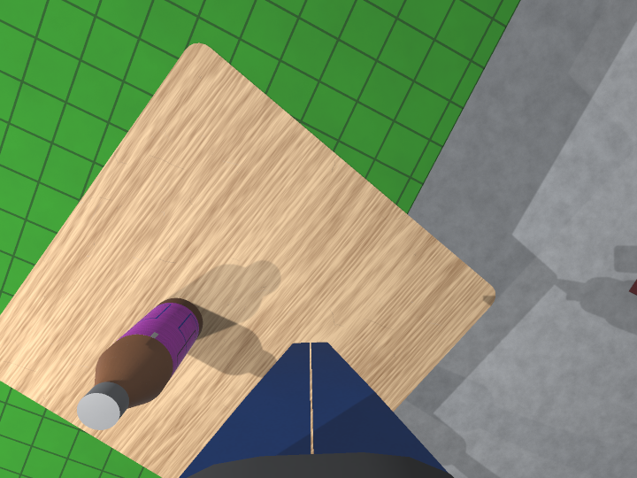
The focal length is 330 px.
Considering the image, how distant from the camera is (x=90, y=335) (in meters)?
0.385

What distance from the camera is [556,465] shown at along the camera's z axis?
1.435 meters

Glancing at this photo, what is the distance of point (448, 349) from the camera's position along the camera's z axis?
0.407 m

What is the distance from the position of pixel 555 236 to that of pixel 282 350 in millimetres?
1267

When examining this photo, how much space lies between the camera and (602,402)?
4.550 ft

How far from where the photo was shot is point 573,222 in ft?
4.063

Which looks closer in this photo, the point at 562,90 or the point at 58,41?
the point at 58,41

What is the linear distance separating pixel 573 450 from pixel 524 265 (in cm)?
87.8

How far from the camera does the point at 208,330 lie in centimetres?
39.0

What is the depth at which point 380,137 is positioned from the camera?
1.177 ft

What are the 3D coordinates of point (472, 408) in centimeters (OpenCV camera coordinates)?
(63.6, 69.8, 136.6)

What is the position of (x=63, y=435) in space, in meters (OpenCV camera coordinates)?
(-0.313, 0.241, 0.407)

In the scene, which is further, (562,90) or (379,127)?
(562,90)

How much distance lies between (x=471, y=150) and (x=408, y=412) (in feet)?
3.465

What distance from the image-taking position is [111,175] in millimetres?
353

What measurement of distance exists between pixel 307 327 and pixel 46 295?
0.297 m

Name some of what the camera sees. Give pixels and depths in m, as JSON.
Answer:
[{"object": "bottle", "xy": [141, 363], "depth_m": 0.269}]

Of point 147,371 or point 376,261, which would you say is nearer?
point 147,371
